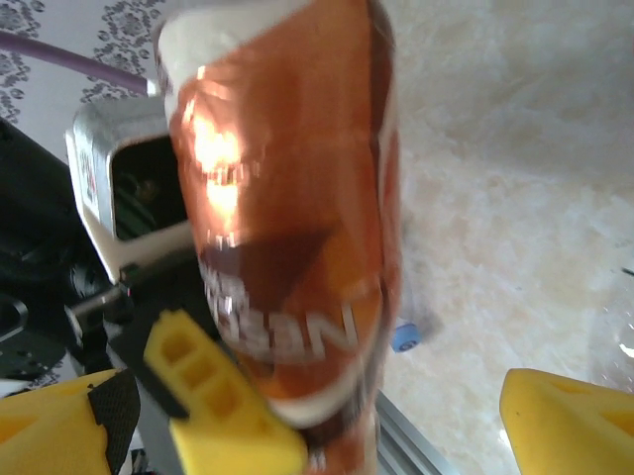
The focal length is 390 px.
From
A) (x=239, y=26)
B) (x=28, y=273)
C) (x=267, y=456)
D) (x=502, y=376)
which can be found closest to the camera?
(x=239, y=26)

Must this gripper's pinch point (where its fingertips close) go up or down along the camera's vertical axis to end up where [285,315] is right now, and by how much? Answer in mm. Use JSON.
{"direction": "up", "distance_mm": 18}

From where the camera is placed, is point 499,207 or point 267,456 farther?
point 499,207

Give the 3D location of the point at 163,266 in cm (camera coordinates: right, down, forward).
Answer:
(-6.1, 1.0, 15.4)

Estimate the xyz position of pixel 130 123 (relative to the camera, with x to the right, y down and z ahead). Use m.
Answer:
(-0.055, -0.035, 0.114)

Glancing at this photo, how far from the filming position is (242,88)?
69 mm

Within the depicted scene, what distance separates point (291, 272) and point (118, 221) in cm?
7.9

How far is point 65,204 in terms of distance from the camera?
0.604ft

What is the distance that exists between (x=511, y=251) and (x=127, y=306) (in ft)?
1.07

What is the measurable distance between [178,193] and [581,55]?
0.38 m

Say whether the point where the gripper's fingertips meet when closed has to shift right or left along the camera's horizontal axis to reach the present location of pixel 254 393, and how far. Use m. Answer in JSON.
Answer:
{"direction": "left", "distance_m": 0.020}

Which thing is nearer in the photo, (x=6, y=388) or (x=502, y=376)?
(x=6, y=388)

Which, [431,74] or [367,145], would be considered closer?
[367,145]

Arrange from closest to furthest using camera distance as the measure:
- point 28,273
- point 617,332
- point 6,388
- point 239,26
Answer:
point 239,26 < point 28,273 < point 6,388 < point 617,332

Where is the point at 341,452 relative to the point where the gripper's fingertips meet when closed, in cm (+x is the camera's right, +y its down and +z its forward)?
(0.7, 3.0, 2.6)

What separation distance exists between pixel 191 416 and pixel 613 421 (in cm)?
10.0

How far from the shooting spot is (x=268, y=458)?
110mm

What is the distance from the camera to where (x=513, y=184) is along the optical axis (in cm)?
37.0

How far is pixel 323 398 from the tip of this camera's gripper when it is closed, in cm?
1.4

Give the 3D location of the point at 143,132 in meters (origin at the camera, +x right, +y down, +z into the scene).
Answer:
(-0.051, -0.032, 0.113)

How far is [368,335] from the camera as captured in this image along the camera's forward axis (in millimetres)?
96

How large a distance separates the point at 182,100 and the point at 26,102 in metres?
0.61

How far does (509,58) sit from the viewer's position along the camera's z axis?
15.94 inches

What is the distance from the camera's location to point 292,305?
0.09 metres

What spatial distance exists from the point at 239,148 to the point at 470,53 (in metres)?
0.47

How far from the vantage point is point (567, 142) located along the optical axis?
0.34m

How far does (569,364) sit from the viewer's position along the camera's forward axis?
0.30 meters
